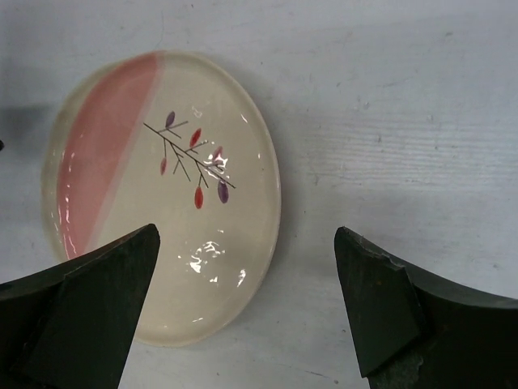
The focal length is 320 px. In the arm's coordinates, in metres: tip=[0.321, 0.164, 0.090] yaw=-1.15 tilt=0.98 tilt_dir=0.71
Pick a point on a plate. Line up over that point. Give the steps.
Plate: pixel (160, 142)
Spot straight below the gripper: (293, 227)
Gap right in the image ~ -0.094 m
Gap up in the image ~ 0.061 m
Image right, in the arm's axes = (cos(yaw), sin(yaw)) = (cos(-1.15), sin(-1.15)) = (0.408, -0.913)
Image up, in the arm's axes = (-sin(yaw), cos(yaw)) = (0.913, 0.408)
Move = gap right * image right + gap up * image up = -0.094 * (0.408, -0.913) + 0.061 * (0.913, 0.408) = (0.017, 0.111) m
New position = tip + move = (0.321, 0.164) + (0.017, 0.111) = (0.338, 0.275) m
Distance to move = sqrt(0.017**2 + 0.111**2) = 0.112 m
Lined up already (within 0.02 m)? 0.112 >= 0.02, so no
